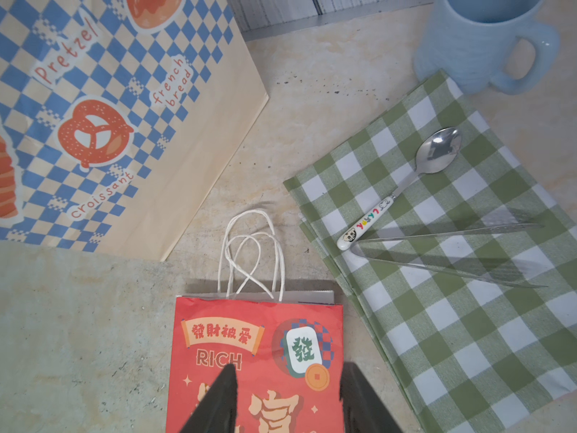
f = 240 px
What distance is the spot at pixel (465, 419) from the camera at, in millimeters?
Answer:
Roughly 219 mm from the viewpoint.
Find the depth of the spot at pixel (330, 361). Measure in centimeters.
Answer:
The spot at pixel (330, 361) sits about 24.8 cm away.
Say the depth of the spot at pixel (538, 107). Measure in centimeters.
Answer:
The camera is 27.2 cm from the spot at pixel (538, 107).
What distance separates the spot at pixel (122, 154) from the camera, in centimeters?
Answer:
It's about 22.8 cm away.
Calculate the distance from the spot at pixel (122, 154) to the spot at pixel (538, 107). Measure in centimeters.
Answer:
Around 43.7 cm.
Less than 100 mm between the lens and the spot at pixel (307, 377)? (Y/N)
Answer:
N
